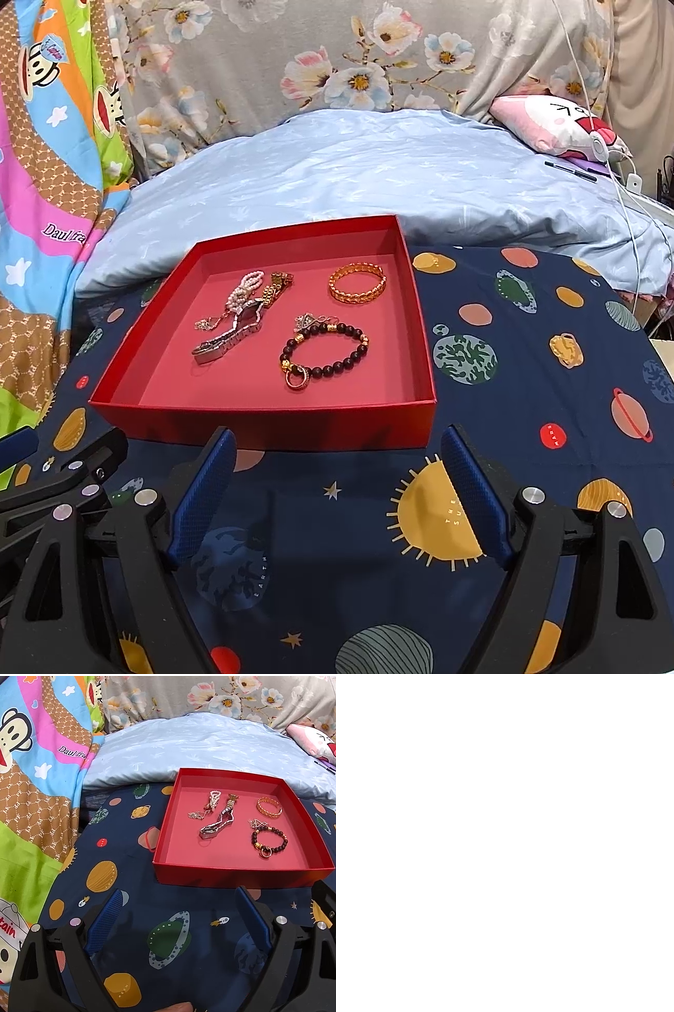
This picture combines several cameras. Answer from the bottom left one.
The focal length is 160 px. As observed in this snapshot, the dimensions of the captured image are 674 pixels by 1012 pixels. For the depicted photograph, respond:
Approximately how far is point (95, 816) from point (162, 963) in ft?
0.992

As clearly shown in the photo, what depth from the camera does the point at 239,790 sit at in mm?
316

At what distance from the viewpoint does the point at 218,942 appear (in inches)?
5.65

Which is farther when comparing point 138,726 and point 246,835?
point 138,726

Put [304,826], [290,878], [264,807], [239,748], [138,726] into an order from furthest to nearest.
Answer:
[138,726]
[239,748]
[264,807]
[304,826]
[290,878]

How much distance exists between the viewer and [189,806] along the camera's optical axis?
0.294 meters

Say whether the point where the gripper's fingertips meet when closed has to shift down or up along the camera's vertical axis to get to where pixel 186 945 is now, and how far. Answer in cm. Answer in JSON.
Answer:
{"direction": "down", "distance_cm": 7.5}

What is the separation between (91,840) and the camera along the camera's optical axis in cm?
26.9

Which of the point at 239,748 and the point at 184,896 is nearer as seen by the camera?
the point at 184,896

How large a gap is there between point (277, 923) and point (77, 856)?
11.17 inches

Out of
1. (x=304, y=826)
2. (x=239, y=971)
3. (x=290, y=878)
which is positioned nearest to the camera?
(x=239, y=971)

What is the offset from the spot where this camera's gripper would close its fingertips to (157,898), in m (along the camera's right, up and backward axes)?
(-0.021, -0.032, -0.057)

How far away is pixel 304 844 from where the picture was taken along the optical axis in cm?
19.6

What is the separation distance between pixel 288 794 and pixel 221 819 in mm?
174

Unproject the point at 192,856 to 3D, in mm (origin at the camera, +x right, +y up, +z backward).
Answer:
(35, -18, -222)

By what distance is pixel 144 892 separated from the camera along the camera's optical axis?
0.635 feet

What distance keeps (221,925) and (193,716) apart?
1105 millimetres

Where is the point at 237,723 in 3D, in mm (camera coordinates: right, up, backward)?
(422, 760, -712)

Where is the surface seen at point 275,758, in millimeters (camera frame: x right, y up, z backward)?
(358, 292, -391)

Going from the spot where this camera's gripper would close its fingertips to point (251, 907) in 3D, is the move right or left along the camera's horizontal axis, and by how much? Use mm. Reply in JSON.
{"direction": "right", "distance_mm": 41}

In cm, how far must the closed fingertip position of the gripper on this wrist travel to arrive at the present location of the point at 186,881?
5.4

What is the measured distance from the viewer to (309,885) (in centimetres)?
15.6

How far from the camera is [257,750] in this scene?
441mm

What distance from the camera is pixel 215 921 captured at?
160mm

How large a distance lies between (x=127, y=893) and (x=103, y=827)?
0.504ft

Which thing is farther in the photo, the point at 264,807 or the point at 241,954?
the point at 264,807

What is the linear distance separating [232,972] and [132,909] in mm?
139
